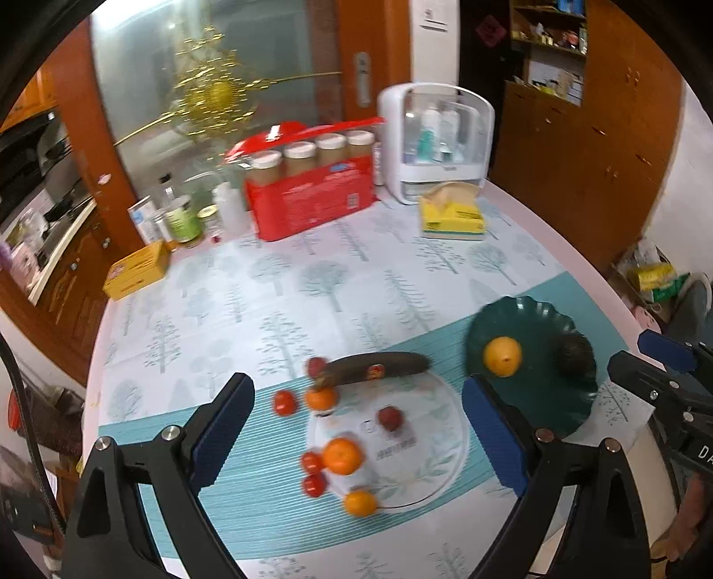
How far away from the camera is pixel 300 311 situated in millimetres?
440

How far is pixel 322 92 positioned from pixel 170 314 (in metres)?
0.637

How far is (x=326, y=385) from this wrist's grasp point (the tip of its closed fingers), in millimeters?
198

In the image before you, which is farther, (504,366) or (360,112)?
(360,112)

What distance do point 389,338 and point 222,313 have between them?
29.1 centimetres

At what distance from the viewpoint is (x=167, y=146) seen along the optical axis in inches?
18.99

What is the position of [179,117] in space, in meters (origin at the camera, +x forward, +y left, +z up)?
(0.442, 0.420, 0.441)

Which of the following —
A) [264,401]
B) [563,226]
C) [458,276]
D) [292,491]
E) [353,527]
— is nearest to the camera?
[353,527]

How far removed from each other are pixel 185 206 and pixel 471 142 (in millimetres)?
686

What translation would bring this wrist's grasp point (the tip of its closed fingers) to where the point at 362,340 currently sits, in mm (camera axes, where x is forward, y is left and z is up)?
(267, -12, -21)

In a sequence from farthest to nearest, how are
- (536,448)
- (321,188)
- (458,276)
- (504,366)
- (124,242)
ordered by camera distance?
(124,242) → (321,188) → (458,276) → (504,366) → (536,448)

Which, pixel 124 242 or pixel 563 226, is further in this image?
pixel 563 226

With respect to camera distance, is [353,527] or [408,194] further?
[408,194]

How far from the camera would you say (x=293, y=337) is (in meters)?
0.406

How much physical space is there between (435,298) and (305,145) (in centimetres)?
36.6

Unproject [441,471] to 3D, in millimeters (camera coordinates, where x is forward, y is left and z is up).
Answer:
(269, -103, -202)

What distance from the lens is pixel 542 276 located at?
46.0 cm

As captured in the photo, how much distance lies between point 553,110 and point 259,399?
87.76 inches

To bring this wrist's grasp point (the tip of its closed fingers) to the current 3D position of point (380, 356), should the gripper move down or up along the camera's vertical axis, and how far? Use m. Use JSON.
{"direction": "down", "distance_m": 0.034}

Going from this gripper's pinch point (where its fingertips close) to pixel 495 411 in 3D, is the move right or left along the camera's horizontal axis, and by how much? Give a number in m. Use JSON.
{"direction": "right", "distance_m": 0.050}

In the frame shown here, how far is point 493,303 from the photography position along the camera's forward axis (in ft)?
1.281

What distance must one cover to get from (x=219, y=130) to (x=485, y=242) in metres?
0.673

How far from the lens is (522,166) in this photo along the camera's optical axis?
1.667 m

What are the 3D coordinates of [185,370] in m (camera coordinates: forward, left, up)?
(0.371, 0.273, -0.110)

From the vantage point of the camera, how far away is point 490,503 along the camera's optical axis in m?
0.232

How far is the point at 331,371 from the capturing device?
1.060ft

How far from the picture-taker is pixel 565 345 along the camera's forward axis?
31.4 cm
